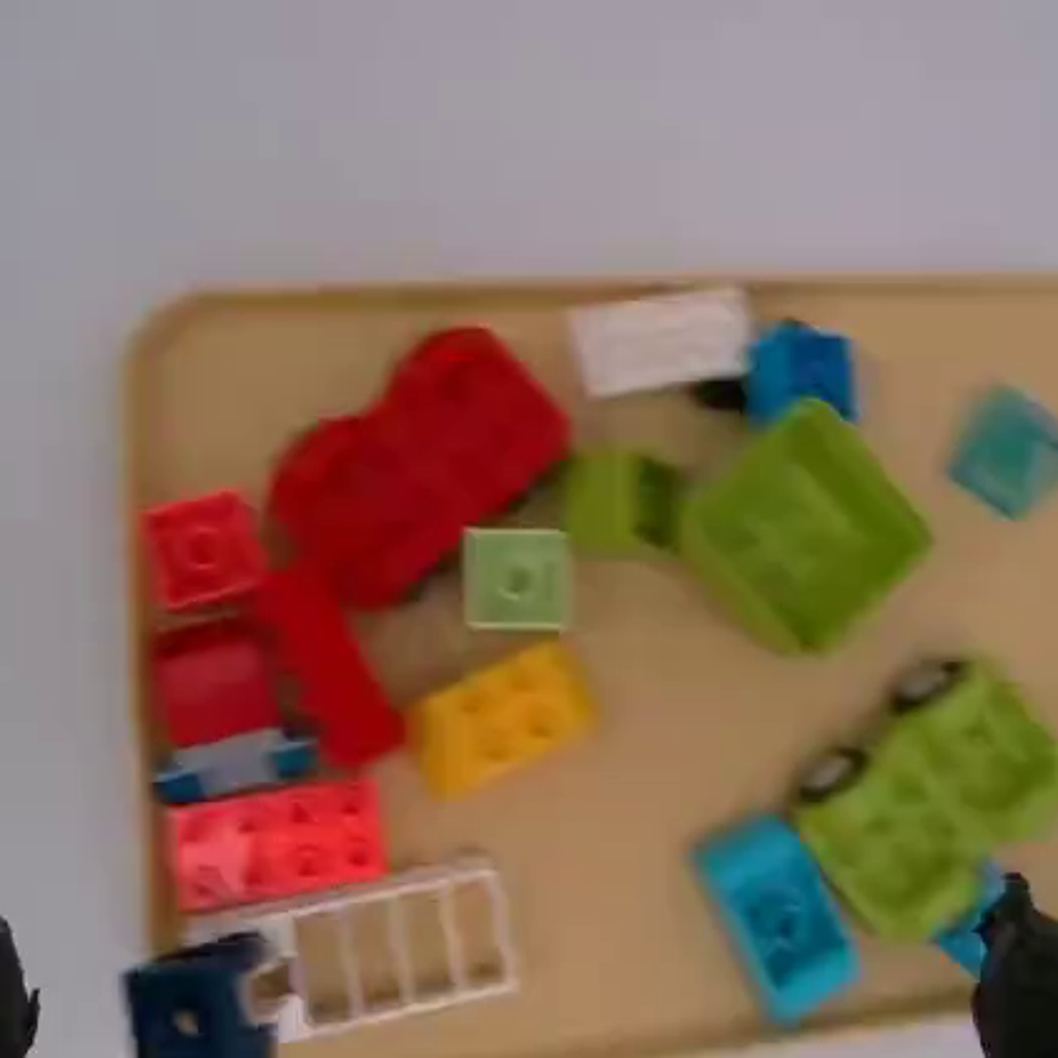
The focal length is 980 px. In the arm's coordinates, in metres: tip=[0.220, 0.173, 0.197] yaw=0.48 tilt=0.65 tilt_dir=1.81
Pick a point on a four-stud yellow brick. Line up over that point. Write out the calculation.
Four-stud yellow brick: pixel (520, 708)
Spot straight below the gripper: (382, 837)
Gap right in the image: about 0.042 m
Gap up in the image: about 0.040 m
Image right, in the arm's axes = (cos(yaw), sin(yaw)) = (cos(0.48), sin(0.48)) = (0.887, 0.462)
Image up, in the arm's axes = (-sin(yaw), cos(yaw)) = (-0.462, 0.887)
Move = gap right * image right + gap up * image up = 0.042 * (0.887, 0.462) + 0.040 * (-0.462, 0.887) = (0.019, 0.055) m
Target = tip + move = (0.220, 0.173) + (0.019, 0.055) = (0.239, 0.228) m
Distance to move = sqrt(0.019^2 + 0.055^2) = 0.058 m
Lined up to begin with (within 0.02 m)? 0.058 >= 0.02, so no
